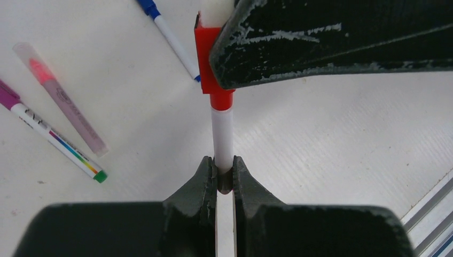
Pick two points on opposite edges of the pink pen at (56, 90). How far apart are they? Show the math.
True size ~ 12.1 cm
Opposite edges: (19, 43), (105, 153)
Size in the image = sqrt((105 - 19)**2 + (153 - 43)**2) = 140 px
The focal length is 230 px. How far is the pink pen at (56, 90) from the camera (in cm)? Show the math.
Depth = focal length * true size / size in the image = 230 * 12.1 / 140 = 19.9 cm
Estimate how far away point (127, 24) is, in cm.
22.0
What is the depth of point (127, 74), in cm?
21.9
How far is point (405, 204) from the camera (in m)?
0.256
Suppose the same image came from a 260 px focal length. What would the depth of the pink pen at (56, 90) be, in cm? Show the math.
Depth = focal length * true size / size in the image = 260 * 12.1 / 140 = 22.5 cm
